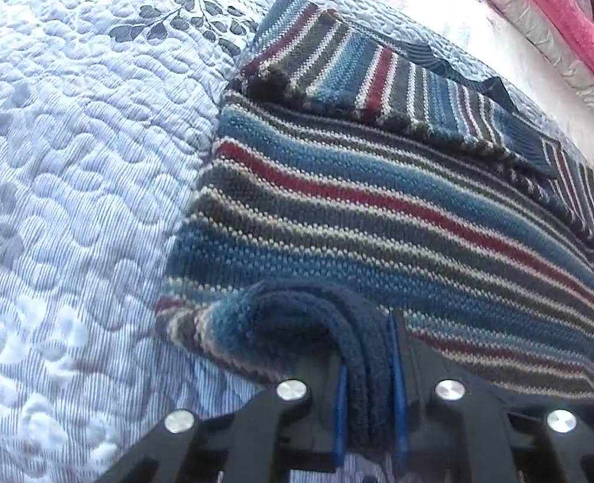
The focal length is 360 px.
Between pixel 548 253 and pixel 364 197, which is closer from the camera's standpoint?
pixel 364 197

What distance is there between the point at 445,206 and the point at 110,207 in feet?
0.854

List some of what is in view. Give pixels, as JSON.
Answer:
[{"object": "quilted bed", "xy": [42, 200]}]

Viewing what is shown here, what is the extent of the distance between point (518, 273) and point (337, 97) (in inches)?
9.30

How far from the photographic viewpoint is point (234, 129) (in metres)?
0.257

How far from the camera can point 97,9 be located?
24.4 centimetres

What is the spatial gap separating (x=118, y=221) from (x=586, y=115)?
3.822ft

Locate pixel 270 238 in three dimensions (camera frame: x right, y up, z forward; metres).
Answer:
(-0.017, 0.002, 0.233)

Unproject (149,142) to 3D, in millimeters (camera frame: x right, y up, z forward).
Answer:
(-103, 66, 229)

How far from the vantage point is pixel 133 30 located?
0.843ft

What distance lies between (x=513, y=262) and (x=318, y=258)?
0.198m

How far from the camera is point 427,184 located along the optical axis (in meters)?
0.297

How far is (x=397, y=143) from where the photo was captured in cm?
31.9

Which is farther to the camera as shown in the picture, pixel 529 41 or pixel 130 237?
pixel 529 41

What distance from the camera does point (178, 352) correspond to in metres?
0.187

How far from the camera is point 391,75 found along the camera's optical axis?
366 mm

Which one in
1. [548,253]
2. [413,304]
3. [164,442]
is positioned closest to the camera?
[164,442]

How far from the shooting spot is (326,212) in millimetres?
257
